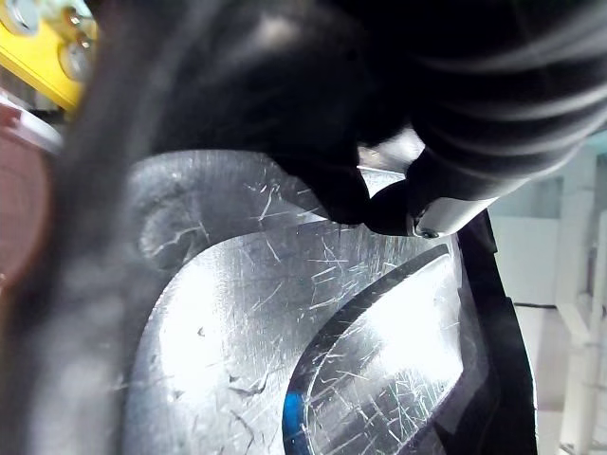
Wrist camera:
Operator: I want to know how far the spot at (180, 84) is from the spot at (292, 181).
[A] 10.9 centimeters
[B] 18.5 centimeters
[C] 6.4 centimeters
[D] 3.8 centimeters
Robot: D
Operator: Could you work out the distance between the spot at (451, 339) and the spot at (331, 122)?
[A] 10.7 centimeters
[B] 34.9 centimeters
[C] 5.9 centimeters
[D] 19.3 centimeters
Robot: A
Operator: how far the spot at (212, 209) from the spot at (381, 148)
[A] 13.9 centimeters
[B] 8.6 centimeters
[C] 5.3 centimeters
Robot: C
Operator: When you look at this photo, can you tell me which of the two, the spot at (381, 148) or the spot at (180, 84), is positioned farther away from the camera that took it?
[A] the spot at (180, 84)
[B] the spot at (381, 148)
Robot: B
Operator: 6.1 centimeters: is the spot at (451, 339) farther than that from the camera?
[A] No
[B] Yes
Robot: B
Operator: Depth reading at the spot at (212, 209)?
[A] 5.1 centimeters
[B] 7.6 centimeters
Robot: B
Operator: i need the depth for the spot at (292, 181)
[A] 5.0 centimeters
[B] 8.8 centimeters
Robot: B
